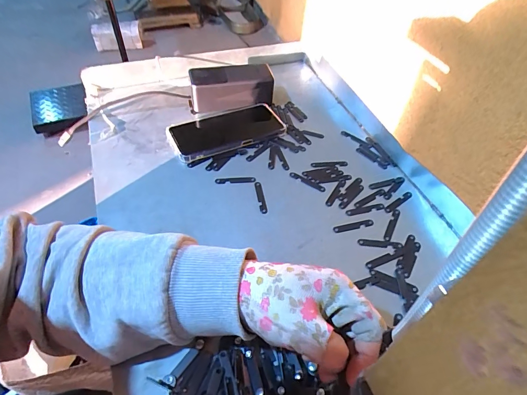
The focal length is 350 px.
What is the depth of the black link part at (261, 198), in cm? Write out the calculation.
Edge pixels: (257, 181), (264, 214)
True size ≈ 4.2 cm
Size in the image = sqrt((264 - 257)^2 + (214 - 181)^2) = 34 px
Distance from the camera = focal length * true size / size in the image = 350 * 4.2 / 34 = 43.2 cm
